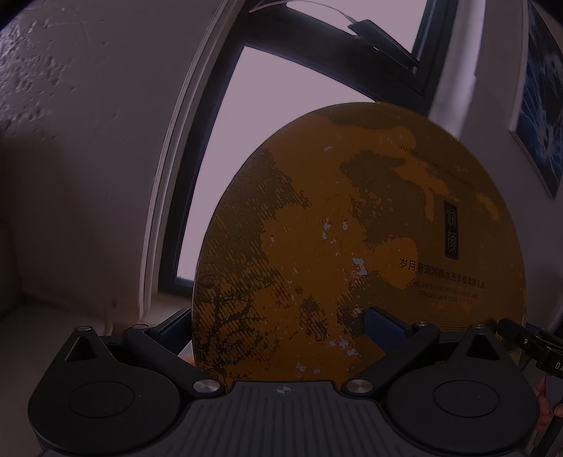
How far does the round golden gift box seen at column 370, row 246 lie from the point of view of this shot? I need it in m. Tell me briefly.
I'd say 0.129 m.
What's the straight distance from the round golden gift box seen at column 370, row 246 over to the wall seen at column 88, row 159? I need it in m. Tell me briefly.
Estimated: 0.473 m.
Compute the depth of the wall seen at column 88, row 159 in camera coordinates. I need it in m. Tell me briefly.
Depth: 0.348 m.
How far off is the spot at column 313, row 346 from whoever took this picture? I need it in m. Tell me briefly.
Its depth is about 0.121 m.
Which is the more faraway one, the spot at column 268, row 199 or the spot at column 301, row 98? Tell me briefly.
That's the spot at column 301, row 98.
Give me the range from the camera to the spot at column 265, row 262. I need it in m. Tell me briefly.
Estimated at 0.116 m.
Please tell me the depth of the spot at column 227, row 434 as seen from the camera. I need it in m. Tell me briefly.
0.042 m from the camera.
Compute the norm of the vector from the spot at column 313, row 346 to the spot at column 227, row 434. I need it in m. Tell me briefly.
Roughly 0.084 m in a straight line.
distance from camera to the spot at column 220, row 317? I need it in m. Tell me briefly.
Somewhere near 0.113 m.
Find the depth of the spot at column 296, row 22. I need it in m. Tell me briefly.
About 0.392 m from the camera.
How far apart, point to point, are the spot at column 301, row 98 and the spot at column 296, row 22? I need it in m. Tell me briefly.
About 0.177 m, straight-line.
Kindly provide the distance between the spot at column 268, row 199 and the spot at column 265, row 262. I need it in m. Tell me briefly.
Just about 0.028 m.
